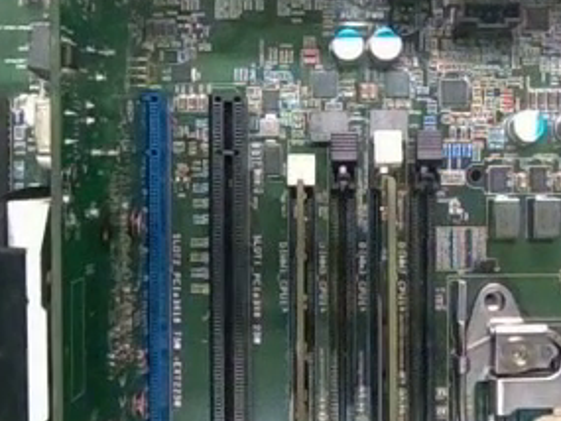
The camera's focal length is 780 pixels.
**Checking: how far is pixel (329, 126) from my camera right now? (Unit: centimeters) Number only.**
19.8

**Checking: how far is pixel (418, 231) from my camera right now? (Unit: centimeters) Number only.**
19.7

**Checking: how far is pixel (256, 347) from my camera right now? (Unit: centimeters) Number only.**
20.3

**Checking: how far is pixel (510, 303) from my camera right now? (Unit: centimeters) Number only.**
19.8

